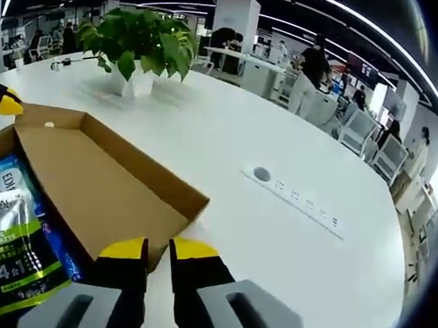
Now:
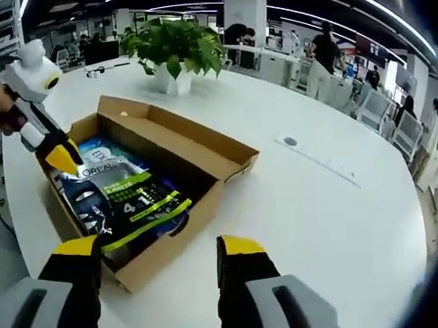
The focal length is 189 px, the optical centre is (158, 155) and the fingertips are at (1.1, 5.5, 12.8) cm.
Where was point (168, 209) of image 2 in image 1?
[43, 287]
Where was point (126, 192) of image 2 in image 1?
[6, 248]
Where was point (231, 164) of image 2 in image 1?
[171, 216]
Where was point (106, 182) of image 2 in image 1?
out of view
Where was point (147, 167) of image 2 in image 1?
[43, 211]
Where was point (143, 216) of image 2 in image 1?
[14, 289]
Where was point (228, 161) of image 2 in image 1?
[169, 208]
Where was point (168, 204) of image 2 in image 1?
[45, 279]
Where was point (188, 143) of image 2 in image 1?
[114, 173]
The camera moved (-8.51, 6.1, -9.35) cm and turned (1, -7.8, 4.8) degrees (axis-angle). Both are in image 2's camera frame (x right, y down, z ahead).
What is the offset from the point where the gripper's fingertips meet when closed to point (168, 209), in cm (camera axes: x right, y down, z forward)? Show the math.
Same point in image 1: (43, 287)
Lens distortion: too large to triangulate
Estimated depth ≈ 21.1 cm
Right of the camera ≈ 1.2 cm
Down from the camera ≈ 6.2 cm
From the fingertips = (right, down, depth) − fingertips = (1.2, 6.2, 21.1) − (1.1, 5.5, 12.8) = (0.1, 0.7, 8.3) cm
Between the fingers? no
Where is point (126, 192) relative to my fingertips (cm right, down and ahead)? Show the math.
Same point in image 1: (6, 248)
Lens distortion: too large to triangulate
Estimated depth ≈ 23.6 cm
Right of the camera = (x − centre x) × depth ÷ focal length = (126 − 158) × 23.6 ÷ 189 = -4.0 cm
Down from the camera = (y − centre y) × depth ÷ focal length = (192 − 155) × 23.6 ÷ 189 = 4.6 cm
From the fingertips = (right, down, depth) − fingertips = (-4.0, 4.6, 23.6) − (1.1, 5.5, 12.8) = (-5.1, -0.9, 10.8) cm
Between the fingers? no
